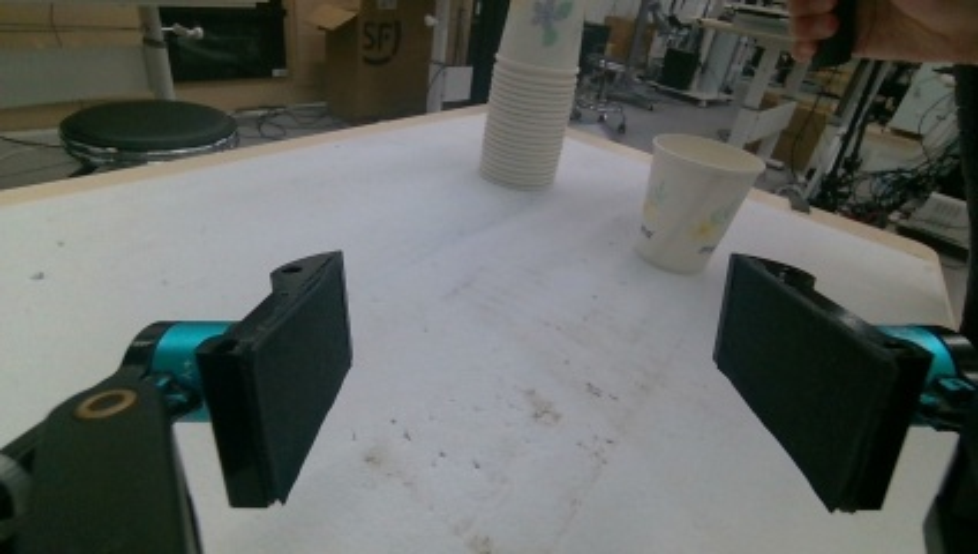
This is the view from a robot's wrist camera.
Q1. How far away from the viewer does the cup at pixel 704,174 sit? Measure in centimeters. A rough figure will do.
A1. 31 cm

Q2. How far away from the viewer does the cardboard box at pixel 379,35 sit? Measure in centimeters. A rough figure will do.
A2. 237 cm

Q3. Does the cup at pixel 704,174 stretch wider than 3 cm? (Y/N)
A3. Y

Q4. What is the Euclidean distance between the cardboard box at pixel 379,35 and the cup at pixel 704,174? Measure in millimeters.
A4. 2414 mm

